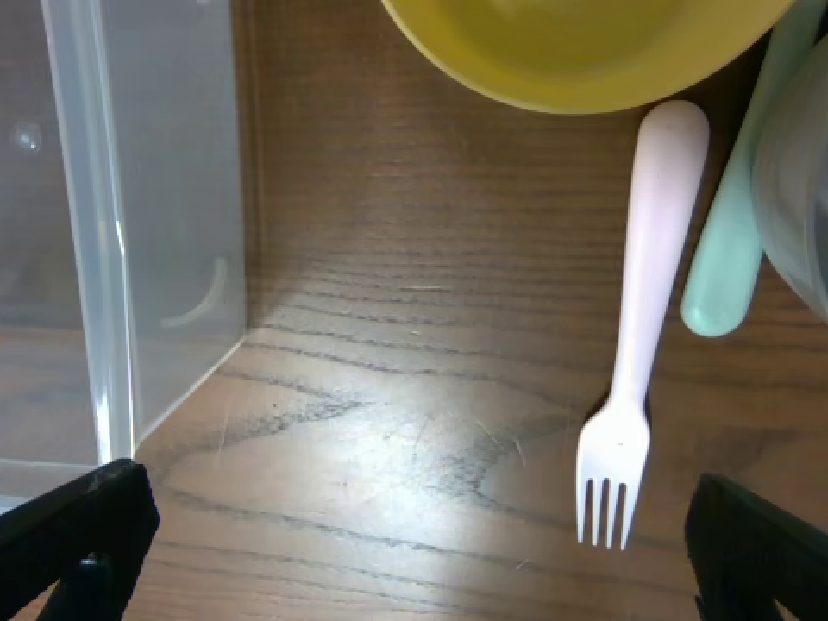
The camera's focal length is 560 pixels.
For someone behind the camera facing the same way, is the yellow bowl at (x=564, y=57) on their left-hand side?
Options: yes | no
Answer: no
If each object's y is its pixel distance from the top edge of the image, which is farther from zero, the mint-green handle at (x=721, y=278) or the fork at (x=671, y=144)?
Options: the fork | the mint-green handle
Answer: the mint-green handle
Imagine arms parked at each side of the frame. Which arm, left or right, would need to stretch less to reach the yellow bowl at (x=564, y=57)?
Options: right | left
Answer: right
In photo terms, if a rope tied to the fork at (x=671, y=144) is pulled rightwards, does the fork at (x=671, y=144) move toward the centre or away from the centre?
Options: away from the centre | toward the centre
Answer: away from the centre
